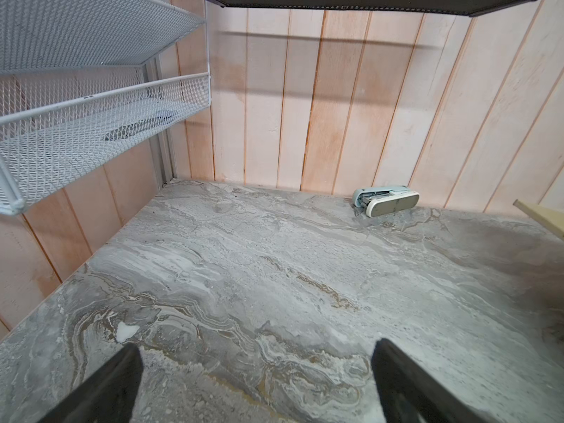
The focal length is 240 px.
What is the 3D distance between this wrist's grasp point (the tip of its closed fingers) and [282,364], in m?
0.129

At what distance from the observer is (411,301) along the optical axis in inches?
10.79

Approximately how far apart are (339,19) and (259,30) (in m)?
0.118

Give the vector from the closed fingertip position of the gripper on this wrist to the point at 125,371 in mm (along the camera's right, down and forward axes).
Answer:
(-45, 0, -18)

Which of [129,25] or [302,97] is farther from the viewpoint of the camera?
[302,97]

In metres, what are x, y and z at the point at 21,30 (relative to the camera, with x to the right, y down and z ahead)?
(-0.199, -0.129, 0.163)

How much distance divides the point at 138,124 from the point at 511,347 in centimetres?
41.7

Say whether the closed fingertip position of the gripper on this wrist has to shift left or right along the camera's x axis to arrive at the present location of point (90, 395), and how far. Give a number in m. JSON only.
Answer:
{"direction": "left", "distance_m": 0.045}

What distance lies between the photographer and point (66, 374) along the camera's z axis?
17.2 centimetres

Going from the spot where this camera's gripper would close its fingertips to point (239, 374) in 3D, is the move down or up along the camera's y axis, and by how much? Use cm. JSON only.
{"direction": "down", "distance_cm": 7.4}

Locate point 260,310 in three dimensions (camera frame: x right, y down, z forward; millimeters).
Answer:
(-24, 96, 242)

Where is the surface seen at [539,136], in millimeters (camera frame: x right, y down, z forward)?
(401, -110, 420)

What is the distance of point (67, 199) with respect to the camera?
11.21 inches

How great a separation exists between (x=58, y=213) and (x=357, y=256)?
0.390 meters

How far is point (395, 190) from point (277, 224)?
0.220m

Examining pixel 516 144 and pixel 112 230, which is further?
pixel 516 144

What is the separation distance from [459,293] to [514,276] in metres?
0.092

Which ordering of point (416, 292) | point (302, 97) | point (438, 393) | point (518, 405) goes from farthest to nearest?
point (302, 97)
point (416, 292)
point (518, 405)
point (438, 393)

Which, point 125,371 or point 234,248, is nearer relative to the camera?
point 125,371

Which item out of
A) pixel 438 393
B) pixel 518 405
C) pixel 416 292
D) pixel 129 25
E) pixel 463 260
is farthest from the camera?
pixel 463 260

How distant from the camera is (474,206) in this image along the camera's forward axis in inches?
18.73

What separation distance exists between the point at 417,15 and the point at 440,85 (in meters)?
0.098

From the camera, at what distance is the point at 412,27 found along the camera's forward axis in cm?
35.9

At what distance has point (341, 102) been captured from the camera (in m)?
0.405

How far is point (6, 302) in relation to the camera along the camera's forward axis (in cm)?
21.7

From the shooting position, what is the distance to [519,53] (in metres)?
0.372

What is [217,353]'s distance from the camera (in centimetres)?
20.2
